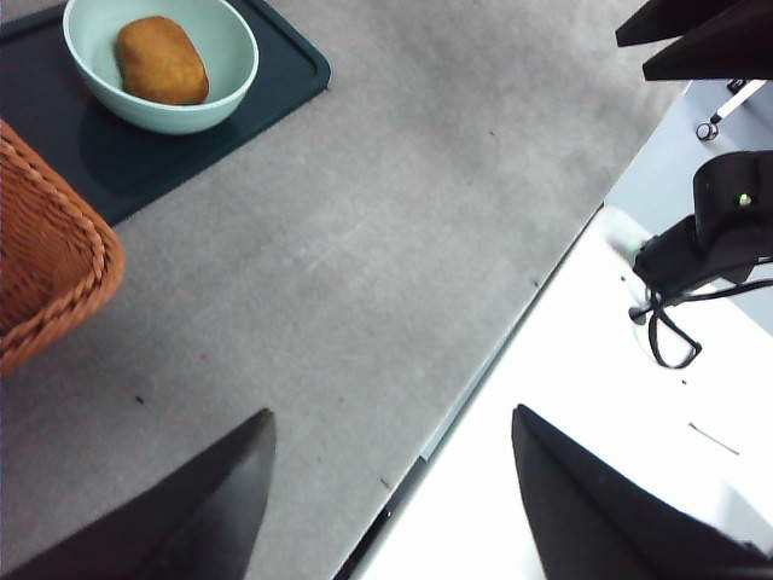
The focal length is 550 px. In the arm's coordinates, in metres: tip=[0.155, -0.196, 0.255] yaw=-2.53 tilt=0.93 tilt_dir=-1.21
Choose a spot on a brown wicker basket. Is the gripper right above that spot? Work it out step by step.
Brown wicker basket: at (42, 254)
Where the gripper would land: (267, 541)
Error right in the image ≈ -0.148 m
Error up in the image ≈ 0.141 m
Image right, in the arm's axes = (cos(yaw), sin(yaw)) = (cos(-2.53), sin(-2.53)) = (-0.819, -0.574)
Image up, in the arm's axes = (-sin(yaw), cos(yaw)) = (0.574, -0.819)
Move = error right × image right + error up × image up = -0.148 × (-0.819, -0.574) + 0.141 × (0.574, -0.819) = (0.202, -0.031) m
Goal = tip + move = (0.155, -0.196) + (0.202, -0.031) = (0.357, -0.227) m
Distance to move = √(0.202² + (-0.031)²) = 0.204 m
Lined up (within 0.02 m)? 0.204 ≥ 0.02, so no
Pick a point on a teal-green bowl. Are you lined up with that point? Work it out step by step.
Teal-green bowl: at (231, 91)
Where the gripper would land: (267, 541)
Error right in the image ≈ -0.068 m
Error up in the image ≈ 0.295 m
Image right, in the arm's axes = (cos(yaw), sin(yaw)) = (cos(-2.53), sin(-2.53)) = (-0.819, -0.574)
Image up, in the arm's axes = (-sin(yaw), cos(yaw)) = (0.574, -0.819)
Move = error right × image right + error up × image up = -0.068 × (-0.819, -0.574) + 0.295 × (0.574, -0.819) = (0.225, -0.203) m
Goal = tip + move = (0.155, -0.196) + (0.225, -0.203) = (0.380, -0.399) m
Distance to move = √(0.225² + (-0.203)²) = 0.303 m
Lined up (within 0.02 m)? 0.303 ≥ 0.02, so no
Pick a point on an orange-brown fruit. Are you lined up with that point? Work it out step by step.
Orange-brown fruit: at (163, 58)
Where the gripper would land: (267, 541)
Error right in the image ≈ -0.112 m
Error up in the image ≈ 0.288 m
Image right, in the arm's axes = (cos(yaw), sin(yaw)) = (cos(-2.53), sin(-2.53)) = (-0.819, -0.574)
Image up, in the arm's axes = (-sin(yaw), cos(yaw)) = (0.574, -0.819)
Move = error right × image right + error up × image up = -0.112 × (-0.819, -0.574) + 0.288 × (0.574, -0.819) = (0.257, -0.172) m
Goal = tip + move = (0.155, -0.196) + (0.257, -0.172) = (0.412, -0.368) m
Distance to move = √(0.257² + (-0.172)²) = 0.309 m
Lined up (within 0.02 m)? 0.309 ≥ 0.02, so no
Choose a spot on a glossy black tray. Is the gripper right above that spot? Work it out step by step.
Glossy black tray: at (279, 73)
Where the gripper would land: (267, 541)
Error right in the image ≈ -0.036 m, ignoring height (the point only appears right of the landing spot because of the viewpoint)
Error up in the image ≈ 0.362 m
Image right, in the arm's axes = (cos(yaw), sin(yaw)) = (cos(-2.53), sin(-2.53)) = (-0.819, -0.574)
Image up, in the arm's axes = (-sin(yaw), cos(yaw)) = (0.574, -0.819)
Move = error right × image right + error up × image up = -0.036 × (-0.819, -0.574) + 0.362 × (0.574, -0.819) = (0.237, -0.276) m
Goal = tip + move = (0.155, -0.196) + (0.237, -0.276) = (0.392, -0.472) m
Distance to move = √(0.237² + (-0.276)²) = 0.364 m
Lined up (within 0.02 m)? 0.364 ≥ 0.02, so no
